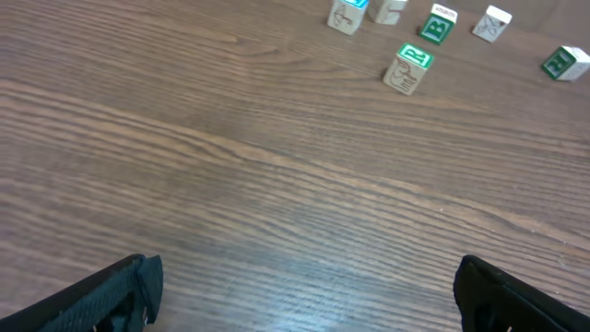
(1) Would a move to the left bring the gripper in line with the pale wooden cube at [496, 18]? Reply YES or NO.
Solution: NO.
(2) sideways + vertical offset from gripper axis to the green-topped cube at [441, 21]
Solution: 166 mm right, 72 mm up.
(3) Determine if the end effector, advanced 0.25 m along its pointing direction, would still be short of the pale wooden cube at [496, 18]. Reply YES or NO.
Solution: YES.
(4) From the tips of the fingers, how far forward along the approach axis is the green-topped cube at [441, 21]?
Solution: ~309 mm.
